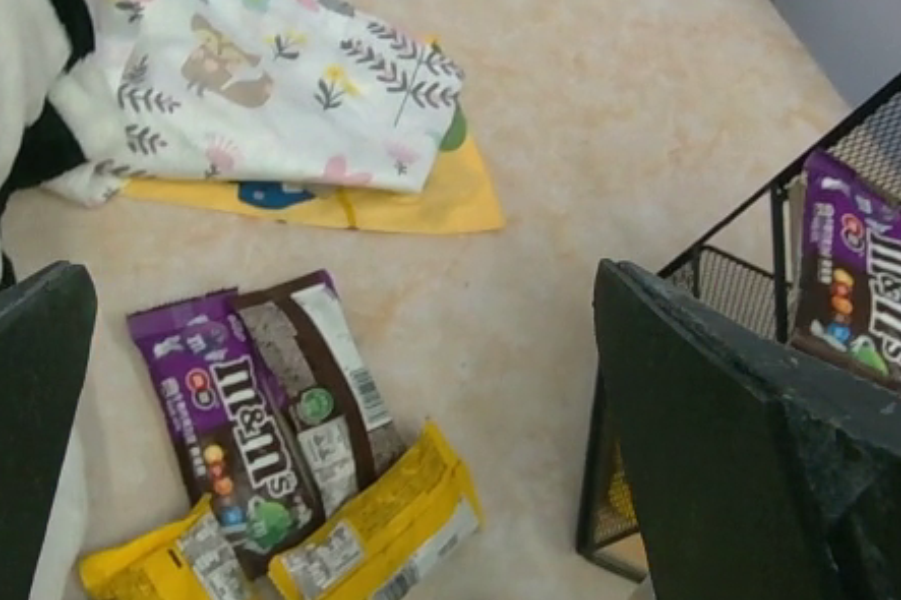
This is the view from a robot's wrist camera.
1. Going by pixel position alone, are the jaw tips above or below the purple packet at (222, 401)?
above
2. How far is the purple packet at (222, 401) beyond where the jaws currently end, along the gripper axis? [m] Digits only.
0.11
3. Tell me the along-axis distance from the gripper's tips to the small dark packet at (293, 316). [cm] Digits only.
16
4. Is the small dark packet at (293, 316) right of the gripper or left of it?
left
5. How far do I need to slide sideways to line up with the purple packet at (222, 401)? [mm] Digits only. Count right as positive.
-60
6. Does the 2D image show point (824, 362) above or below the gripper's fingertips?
below
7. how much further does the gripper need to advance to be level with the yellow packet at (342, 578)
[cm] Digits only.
3
